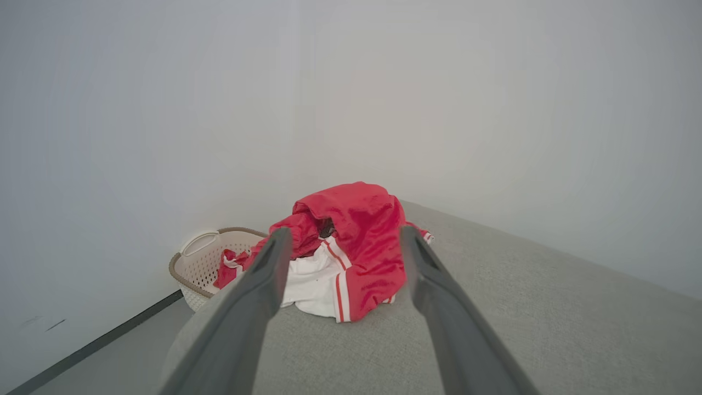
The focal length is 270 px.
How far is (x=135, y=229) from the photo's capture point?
1.811 feet

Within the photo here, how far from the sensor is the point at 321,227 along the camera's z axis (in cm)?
34.9

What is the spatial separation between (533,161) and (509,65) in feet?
0.688

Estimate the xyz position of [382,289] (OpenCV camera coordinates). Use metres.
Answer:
(0.037, 0.112, 0.301)

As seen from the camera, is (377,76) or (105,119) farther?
(377,76)

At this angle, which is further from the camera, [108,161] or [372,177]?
[372,177]

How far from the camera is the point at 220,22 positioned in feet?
1.917

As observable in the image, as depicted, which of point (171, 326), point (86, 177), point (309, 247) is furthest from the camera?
point (171, 326)

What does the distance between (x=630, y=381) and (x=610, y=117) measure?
47.6 cm

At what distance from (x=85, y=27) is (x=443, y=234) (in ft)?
2.162

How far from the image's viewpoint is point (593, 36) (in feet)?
1.514

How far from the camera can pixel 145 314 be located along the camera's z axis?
0.607 meters

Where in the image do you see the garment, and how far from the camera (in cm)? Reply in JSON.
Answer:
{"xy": [362, 242], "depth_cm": 33.9}

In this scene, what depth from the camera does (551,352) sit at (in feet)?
0.850

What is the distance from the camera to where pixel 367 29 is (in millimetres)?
633

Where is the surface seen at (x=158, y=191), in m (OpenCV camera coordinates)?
(-0.413, 0.003, 0.574)

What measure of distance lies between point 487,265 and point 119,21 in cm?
70.5

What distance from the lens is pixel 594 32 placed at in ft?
1.504
